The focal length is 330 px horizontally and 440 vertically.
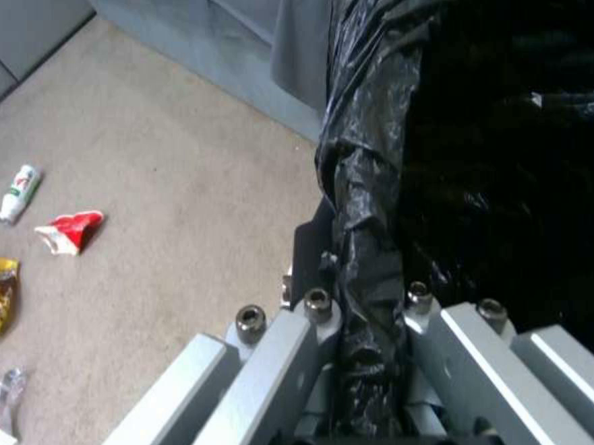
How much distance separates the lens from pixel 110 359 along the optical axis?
23.70 inches

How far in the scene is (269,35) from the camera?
1.664ft

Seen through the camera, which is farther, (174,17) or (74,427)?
(174,17)

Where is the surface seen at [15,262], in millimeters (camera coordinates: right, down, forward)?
(-699, 75, 819)

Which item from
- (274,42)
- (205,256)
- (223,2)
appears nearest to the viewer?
(274,42)

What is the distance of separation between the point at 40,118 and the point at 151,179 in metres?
0.69

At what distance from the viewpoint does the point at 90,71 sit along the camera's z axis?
1.21 metres

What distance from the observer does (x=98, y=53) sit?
49.19 inches

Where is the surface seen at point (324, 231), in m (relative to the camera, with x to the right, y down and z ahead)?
(0.011, 0.003, 0.128)

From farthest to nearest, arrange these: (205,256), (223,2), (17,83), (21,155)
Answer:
(17,83) → (21,155) → (205,256) → (223,2)

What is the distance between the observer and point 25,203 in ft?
3.03

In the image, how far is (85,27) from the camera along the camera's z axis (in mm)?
1423

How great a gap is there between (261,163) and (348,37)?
1.857 ft

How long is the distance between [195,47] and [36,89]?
0.91 meters

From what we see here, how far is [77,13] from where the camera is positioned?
1.41 m

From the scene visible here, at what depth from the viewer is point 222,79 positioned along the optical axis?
805mm

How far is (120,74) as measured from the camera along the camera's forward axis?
3.645 feet

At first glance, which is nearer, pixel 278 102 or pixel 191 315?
pixel 191 315

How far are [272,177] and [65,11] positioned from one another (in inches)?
51.76

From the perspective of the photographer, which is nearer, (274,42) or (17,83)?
(274,42)

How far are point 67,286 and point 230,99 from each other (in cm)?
49.2

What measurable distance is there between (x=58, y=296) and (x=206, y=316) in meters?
0.40

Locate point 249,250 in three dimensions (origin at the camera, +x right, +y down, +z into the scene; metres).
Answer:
(-0.085, 0.038, 0.601)
